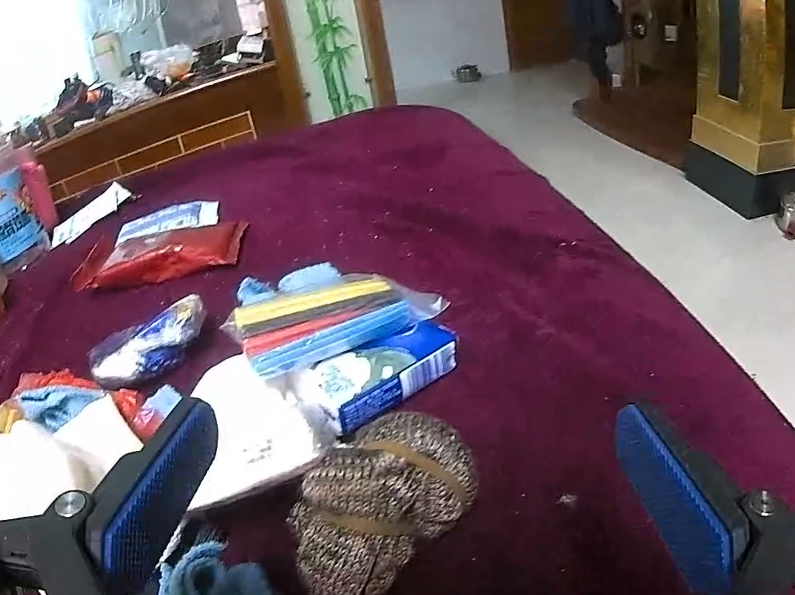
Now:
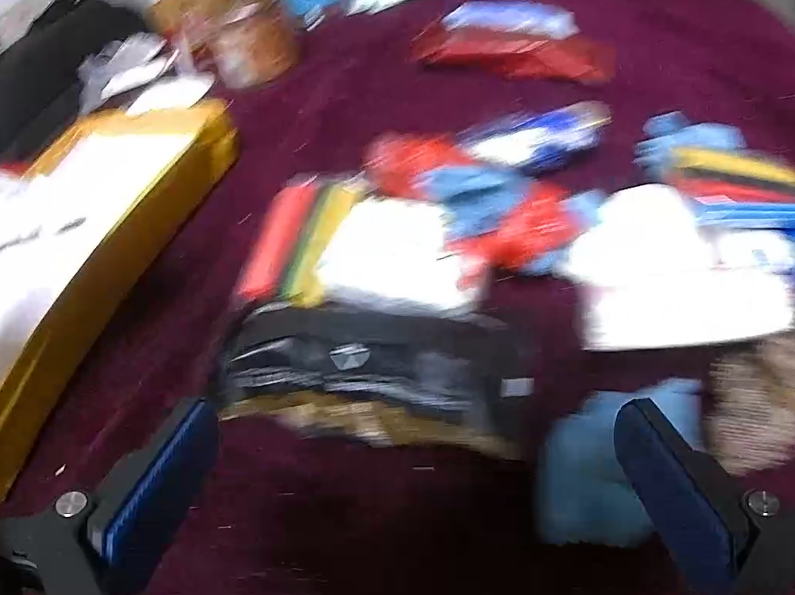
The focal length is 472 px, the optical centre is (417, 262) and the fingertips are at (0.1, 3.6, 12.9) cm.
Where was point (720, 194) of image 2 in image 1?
[273, 343]
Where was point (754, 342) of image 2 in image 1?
[297, 481]
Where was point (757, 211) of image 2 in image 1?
[315, 342]
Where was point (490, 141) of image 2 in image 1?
[109, 358]
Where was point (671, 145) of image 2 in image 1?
[241, 309]
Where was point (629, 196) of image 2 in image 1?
[212, 373]
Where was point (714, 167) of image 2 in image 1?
[268, 317]
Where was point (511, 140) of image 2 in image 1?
[123, 352]
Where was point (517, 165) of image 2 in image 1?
[133, 375]
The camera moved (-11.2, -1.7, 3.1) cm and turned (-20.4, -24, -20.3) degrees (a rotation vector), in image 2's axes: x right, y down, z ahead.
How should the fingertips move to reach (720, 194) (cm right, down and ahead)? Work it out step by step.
Match in image 1: (273, 343)
Lens distortion: too large to triangulate
Depth by eye ≈ 18.1 cm
Right of the camera ≈ 13.8 cm
Down from the camera ≈ -3.1 cm
From the fingertips = (right, down, depth) - fingertips = (13.8, -3.1, 18.1) - (0.1, 3.6, 12.9) = (13.7, -6.7, 5.2) cm
Is that point where the fingertips would close? no
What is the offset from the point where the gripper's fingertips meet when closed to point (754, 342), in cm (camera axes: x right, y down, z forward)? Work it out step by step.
Match in image 1: (297, 481)
Lens distortion: too large to triangulate
Depth by eye ≈ 13.8 cm
Right of the camera ≈ 12.3 cm
Down from the camera ≈ 2.9 cm
From the fingertips = (right, down, depth) - fingertips = (12.3, 2.9, 13.8) - (0.1, 3.6, 12.9) = (12.2, -0.7, 0.9) cm
Is that point where the fingertips would close? no
